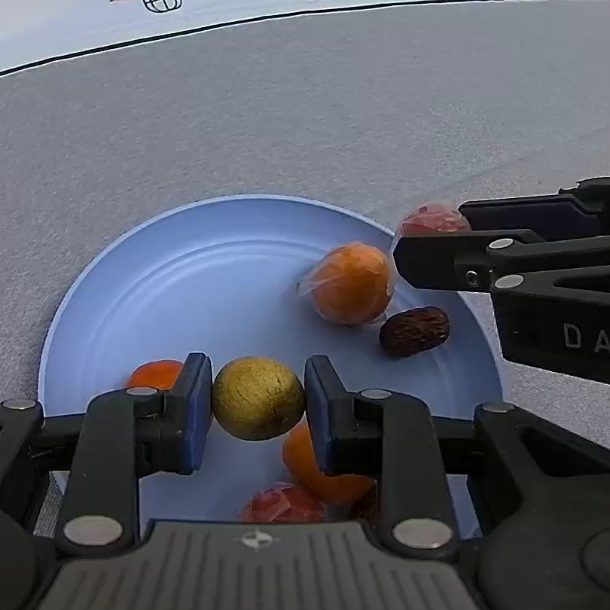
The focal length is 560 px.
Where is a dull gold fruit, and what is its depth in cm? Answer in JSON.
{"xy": [254, 393], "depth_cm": 14.3}
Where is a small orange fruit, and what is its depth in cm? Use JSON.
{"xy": [346, 488], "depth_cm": 18.0}
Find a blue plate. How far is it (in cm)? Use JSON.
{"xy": [208, 274], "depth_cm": 27.1}
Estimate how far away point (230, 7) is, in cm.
44.4
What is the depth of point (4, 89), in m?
0.345
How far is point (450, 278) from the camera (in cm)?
16.7
